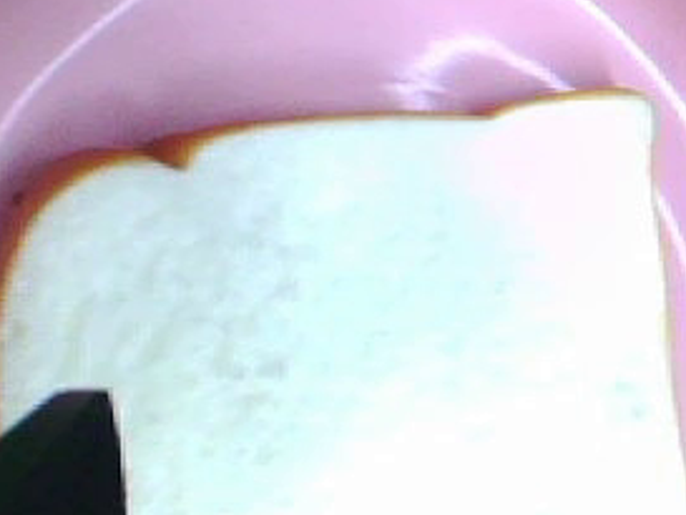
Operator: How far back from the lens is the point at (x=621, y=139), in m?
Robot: 0.248 meters
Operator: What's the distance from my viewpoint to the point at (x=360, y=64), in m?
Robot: 0.242 meters
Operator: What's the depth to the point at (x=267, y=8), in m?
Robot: 0.234 meters
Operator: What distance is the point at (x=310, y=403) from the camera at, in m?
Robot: 0.222 meters
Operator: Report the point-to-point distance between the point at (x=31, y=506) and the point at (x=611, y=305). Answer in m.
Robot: 0.163 meters
